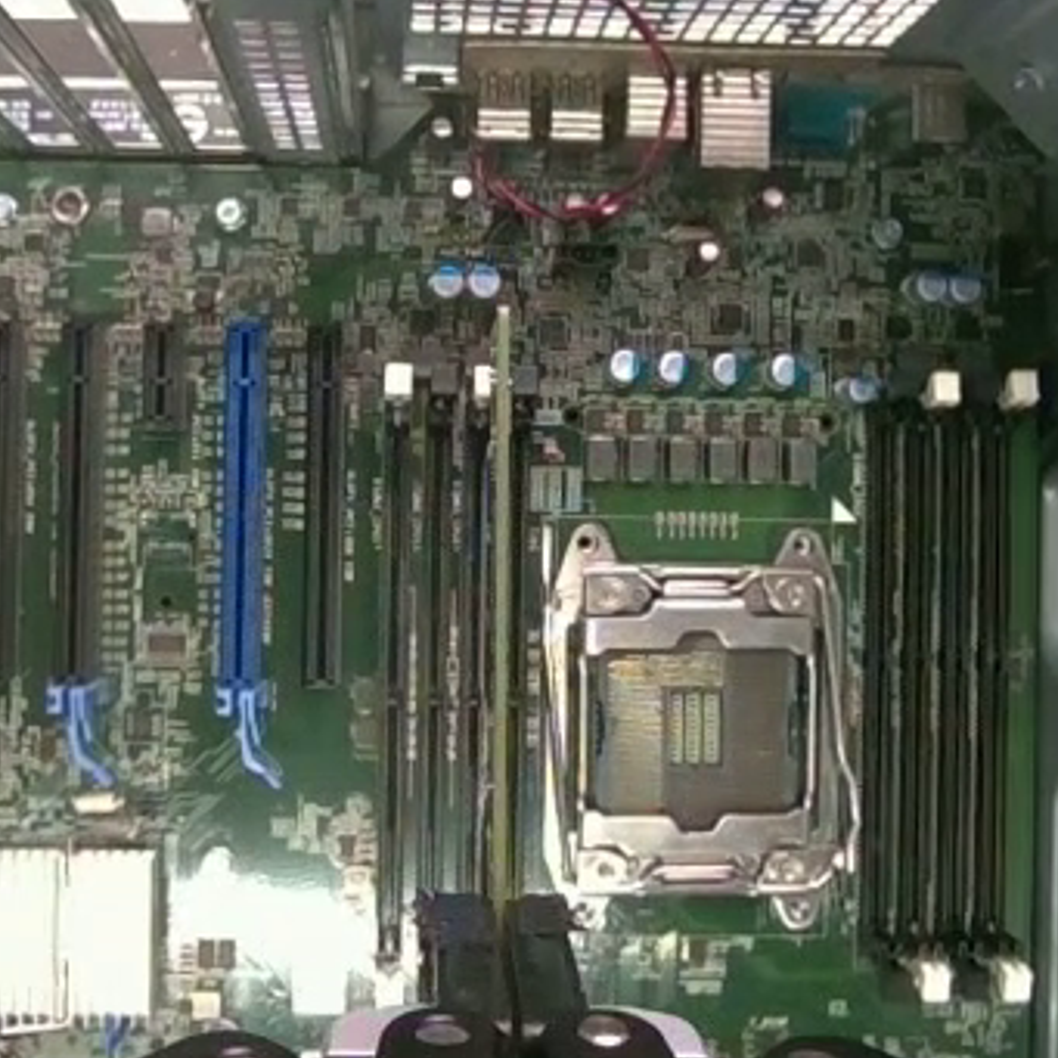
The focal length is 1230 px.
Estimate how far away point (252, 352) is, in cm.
30.6
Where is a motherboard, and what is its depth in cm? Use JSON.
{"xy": [305, 550], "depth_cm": 31.0}
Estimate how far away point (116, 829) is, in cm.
30.9
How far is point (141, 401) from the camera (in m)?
0.310
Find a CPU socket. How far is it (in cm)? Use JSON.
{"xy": [699, 777], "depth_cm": 31.2}
